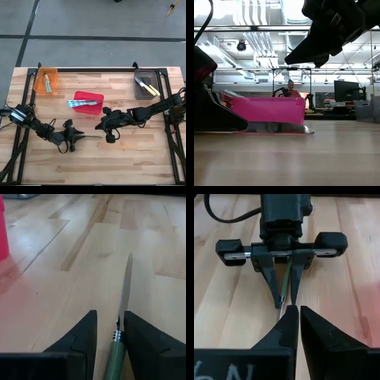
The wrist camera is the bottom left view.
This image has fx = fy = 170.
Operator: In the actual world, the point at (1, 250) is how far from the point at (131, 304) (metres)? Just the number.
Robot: 0.156
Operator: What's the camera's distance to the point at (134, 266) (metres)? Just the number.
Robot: 0.208
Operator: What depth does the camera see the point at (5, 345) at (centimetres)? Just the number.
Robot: 11.5
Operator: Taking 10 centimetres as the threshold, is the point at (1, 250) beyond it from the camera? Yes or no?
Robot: yes
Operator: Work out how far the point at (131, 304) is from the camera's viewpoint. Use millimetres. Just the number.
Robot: 152
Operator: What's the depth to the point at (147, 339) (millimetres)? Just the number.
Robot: 69
